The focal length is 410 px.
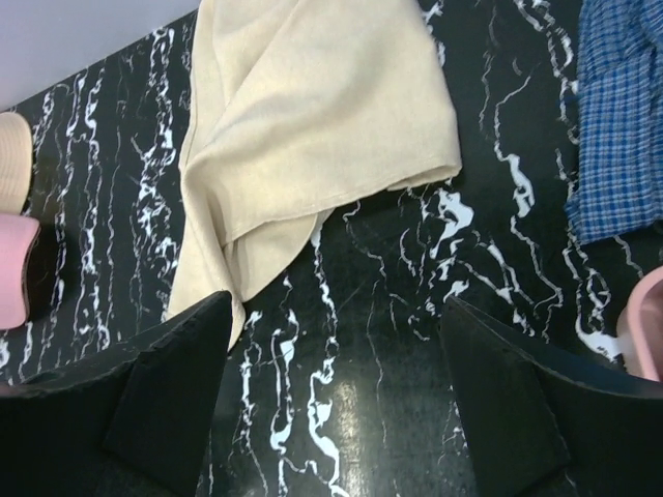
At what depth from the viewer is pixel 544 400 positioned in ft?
0.240

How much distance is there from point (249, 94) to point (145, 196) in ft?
0.625

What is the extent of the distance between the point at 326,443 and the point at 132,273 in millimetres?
299

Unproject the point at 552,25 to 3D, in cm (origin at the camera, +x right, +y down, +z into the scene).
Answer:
(17.8, -18.7, 33.0)

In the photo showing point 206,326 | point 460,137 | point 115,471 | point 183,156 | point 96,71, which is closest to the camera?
point 115,471

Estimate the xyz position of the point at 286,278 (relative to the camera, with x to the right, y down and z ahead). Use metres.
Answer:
(-0.046, 0.024, 0.383)

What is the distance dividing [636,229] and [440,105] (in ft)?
0.569

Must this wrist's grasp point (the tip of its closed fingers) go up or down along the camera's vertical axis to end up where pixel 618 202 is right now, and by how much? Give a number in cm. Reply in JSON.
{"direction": "up", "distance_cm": 5.2}

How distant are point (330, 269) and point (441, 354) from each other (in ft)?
0.392

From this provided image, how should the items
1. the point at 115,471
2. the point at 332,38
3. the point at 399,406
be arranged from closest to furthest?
the point at 115,471 → the point at 399,406 → the point at 332,38

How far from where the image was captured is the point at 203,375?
0.119 meters

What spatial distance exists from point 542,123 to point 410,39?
0.137m

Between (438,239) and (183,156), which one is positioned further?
(183,156)

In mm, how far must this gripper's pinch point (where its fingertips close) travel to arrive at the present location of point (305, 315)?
222

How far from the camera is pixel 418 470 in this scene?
0.301 meters

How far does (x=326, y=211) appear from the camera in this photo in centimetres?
37.4

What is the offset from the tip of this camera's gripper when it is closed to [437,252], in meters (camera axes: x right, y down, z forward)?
(0.084, -0.020, 0.180)

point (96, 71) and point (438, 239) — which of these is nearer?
point (438, 239)

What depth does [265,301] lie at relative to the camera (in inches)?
15.21

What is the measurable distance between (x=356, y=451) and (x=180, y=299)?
22.7 centimetres

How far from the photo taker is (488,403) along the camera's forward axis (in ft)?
0.330

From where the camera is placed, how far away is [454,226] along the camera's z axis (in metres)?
0.329

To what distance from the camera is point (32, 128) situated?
2.070 feet

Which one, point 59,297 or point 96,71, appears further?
point 96,71

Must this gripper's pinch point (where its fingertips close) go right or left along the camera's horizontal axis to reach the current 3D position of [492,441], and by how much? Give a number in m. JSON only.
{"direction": "right", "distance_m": 0.040}

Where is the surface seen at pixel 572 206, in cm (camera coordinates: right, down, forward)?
(17.0, -3.3, 29.0)

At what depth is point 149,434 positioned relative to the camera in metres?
0.086
